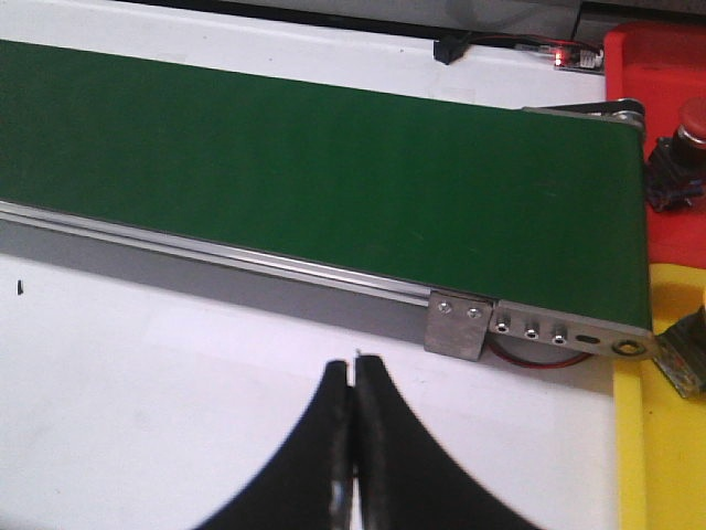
Camera-to-pixel (552,497) range in inches?
=> 11.5 in
I want to know how far pixel (533,162) is from the camera. (Unit: inches)
=> 13.3 in
What's the depth of pixel (66,286) in this frame in inches?
=> 15.1 in
Next, the distance between pixel (533,162) and pixel (121,364). (Unit: inches)
=> 11.3 in
Measure how far pixel (296,326) and pixel (479,394) are from each other. (Unit: inches)
=> 4.8 in
How far away does pixel (479,394) sit from the point where this was shot in inches?
=> 12.8 in
